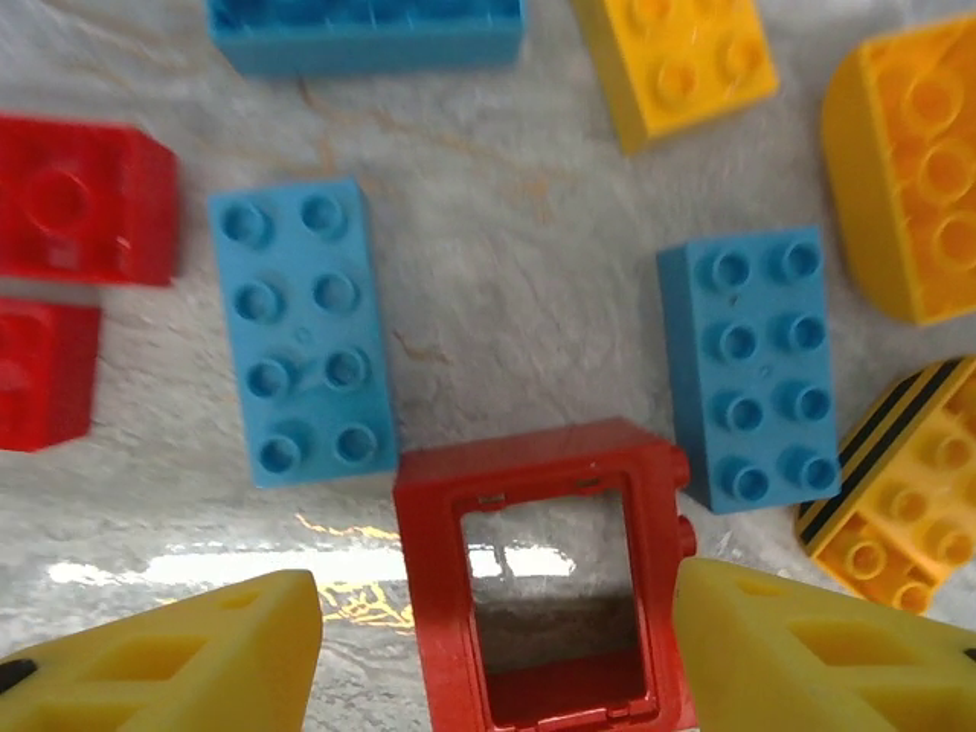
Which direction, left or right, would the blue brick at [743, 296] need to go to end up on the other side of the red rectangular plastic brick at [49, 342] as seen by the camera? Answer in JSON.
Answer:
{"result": "left"}
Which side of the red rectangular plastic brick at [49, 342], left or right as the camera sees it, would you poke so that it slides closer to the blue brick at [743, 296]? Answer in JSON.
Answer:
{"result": "left"}
